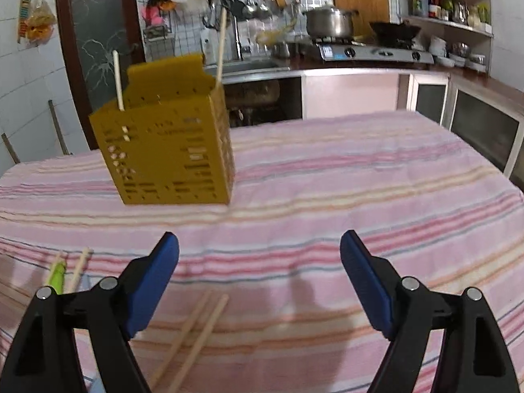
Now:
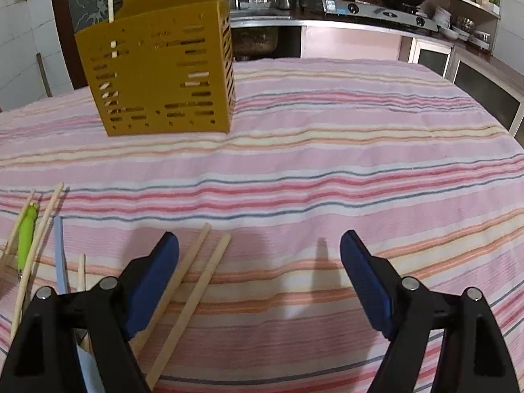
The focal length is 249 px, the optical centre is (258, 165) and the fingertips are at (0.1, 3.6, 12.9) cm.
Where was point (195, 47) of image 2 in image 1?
[194, 135]
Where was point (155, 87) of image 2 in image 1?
[163, 167]
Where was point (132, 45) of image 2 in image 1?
[140, 131]
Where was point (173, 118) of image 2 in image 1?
[180, 193]
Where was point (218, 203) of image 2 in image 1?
[219, 270]
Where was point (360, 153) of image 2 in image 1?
[343, 219]
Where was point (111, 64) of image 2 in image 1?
[123, 146]
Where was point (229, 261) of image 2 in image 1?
[227, 316]
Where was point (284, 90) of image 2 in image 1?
[279, 159]
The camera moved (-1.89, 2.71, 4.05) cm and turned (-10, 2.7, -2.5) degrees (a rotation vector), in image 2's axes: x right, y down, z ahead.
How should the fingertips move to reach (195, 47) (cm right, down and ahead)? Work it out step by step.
In image 1: (194, 135)
Lens distortion: too large to triangulate
Depth by eye ≈ 19.4 cm
Right of the camera ≈ -5.5 cm
Down from the camera ≈ -10.3 cm
Offset = (right, down, depth) - fingertips = (-5.5, -10.3, 19.4) - (0.1, 3.6, 12.9) = (-5.6, -13.9, 6.5) cm
Would closing now pinch that exact spot? no
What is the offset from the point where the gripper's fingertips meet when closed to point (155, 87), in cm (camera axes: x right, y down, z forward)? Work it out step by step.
In image 1: (163, 167)
Lens distortion: too large to triangulate
Depth by eye ≈ 21.9 cm
Right of the camera ≈ -10.0 cm
Down from the camera ≈ -7.6 cm
Offset = (right, down, depth) - fingertips = (-10.0, -7.6, 21.9) - (0.1, 3.6, 12.9) = (-10.1, -11.2, 9.0) cm
Would closing now pinch that exact spot? no
